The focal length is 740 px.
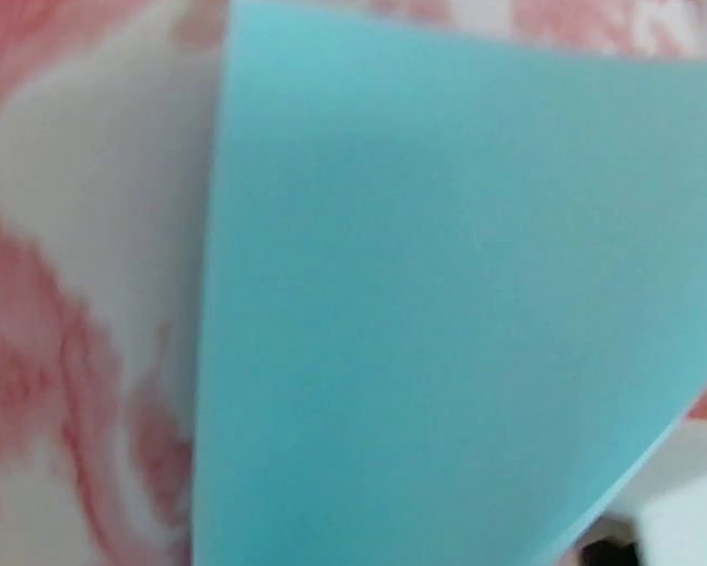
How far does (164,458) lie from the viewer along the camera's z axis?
0.354 feet

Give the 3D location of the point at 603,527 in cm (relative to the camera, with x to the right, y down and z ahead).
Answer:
(4.3, 4.1, 11.5)

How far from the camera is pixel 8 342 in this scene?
3.59 inches

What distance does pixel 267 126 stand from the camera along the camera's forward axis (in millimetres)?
117

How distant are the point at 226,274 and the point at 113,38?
41 mm

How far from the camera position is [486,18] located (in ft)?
0.553

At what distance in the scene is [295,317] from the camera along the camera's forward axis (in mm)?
115

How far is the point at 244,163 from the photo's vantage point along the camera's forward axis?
0.116 m

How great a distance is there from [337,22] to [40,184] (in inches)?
2.40

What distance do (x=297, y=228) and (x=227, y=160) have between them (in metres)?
0.016

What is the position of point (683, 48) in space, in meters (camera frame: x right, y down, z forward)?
(0.135, -0.098, 0.268)

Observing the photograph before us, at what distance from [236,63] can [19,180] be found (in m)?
0.042

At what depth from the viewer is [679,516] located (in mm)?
96

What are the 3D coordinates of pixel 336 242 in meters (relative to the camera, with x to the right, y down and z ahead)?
(-0.003, -0.006, 0.117)

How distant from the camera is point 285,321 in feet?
0.378

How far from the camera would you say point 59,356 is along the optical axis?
0.316 ft

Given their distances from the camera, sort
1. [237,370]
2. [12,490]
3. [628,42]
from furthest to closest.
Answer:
[628,42] > [237,370] > [12,490]

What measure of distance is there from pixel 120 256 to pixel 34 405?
0.082 feet

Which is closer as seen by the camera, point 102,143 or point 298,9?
point 102,143

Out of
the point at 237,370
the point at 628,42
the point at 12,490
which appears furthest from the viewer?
the point at 628,42

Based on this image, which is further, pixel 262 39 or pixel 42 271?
pixel 262 39

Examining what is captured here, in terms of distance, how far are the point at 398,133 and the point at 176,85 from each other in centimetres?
3.7
